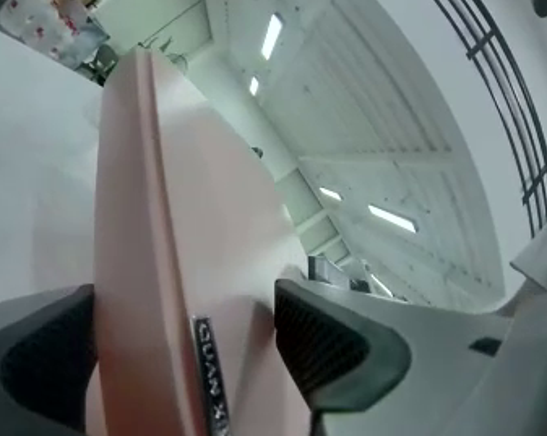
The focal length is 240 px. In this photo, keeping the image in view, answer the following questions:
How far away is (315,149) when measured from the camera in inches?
226.07

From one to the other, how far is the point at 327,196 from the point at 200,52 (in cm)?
490.7

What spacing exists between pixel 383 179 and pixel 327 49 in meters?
2.08

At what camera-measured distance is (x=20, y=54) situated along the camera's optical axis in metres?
0.12

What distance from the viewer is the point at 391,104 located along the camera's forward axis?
2.60 metres

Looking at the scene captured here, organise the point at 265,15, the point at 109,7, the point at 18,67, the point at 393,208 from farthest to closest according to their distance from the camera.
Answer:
1. the point at 393,208
2. the point at 265,15
3. the point at 109,7
4. the point at 18,67

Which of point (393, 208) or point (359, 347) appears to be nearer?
point (359, 347)

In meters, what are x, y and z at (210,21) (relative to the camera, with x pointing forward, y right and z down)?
(4.090, -1.093, -4.206)

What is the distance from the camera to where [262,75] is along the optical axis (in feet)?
15.74

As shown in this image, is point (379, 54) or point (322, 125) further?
point (322, 125)

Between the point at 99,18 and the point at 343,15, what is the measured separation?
10.596 feet

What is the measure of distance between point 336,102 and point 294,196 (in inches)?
129.77

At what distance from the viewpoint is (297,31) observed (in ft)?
9.24

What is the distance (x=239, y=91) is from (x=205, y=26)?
1781mm

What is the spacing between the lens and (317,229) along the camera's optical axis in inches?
273.36

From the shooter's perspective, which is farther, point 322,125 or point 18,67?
point 322,125

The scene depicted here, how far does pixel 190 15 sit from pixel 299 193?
16.231ft

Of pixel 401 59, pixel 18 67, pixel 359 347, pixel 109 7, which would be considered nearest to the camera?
pixel 359 347

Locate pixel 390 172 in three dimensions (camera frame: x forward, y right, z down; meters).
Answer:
(3.539, 1.685, -0.587)

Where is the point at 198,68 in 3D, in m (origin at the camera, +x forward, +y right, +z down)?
(5.136, -1.677, -3.709)

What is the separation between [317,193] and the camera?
658.4 cm

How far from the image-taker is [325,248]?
23.354 ft

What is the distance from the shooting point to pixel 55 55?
128.5 cm
